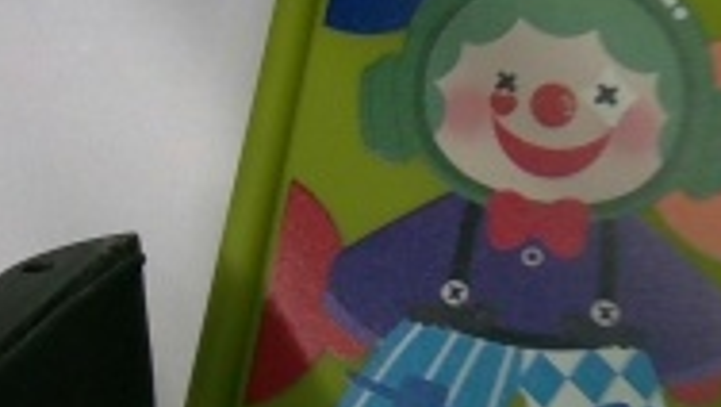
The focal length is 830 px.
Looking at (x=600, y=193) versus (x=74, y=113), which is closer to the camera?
(x=600, y=193)

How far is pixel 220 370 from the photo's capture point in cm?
9.4

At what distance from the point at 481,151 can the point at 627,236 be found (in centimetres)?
2.1

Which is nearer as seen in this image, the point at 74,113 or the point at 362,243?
the point at 362,243

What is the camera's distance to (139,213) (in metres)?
0.122

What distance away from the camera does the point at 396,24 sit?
4.35 inches

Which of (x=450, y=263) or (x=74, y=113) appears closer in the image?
(x=450, y=263)

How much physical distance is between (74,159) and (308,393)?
0.053 m

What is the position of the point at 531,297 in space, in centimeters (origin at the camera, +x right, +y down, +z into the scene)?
(2.0, 1.1, 9.7)

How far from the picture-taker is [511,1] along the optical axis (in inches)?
4.26

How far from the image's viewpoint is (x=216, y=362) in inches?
3.72

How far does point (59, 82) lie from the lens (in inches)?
5.12

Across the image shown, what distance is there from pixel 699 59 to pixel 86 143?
87mm

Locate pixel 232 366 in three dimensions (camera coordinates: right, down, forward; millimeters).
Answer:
(-14, 18, 96)

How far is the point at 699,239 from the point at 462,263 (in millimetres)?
29

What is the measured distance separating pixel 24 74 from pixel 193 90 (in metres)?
0.026

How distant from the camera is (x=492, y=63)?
10.6 cm

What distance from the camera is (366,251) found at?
10.3cm

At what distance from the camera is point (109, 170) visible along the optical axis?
0.409 feet

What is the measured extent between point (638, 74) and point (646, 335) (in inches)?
1.30

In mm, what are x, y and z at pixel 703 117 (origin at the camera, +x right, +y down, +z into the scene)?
(43, -11, 99)
